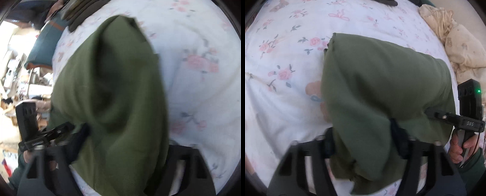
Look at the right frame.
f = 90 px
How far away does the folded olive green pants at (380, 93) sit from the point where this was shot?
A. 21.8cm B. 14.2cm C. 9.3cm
C. 9.3cm
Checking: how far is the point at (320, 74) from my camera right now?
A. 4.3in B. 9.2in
A. 4.3in
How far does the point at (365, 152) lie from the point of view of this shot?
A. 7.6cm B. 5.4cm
A. 7.6cm
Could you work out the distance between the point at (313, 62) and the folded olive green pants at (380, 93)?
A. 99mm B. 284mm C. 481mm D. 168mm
A. 99mm
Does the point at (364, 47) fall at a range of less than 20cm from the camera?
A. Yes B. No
A. Yes
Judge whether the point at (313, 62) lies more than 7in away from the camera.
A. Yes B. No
B. No
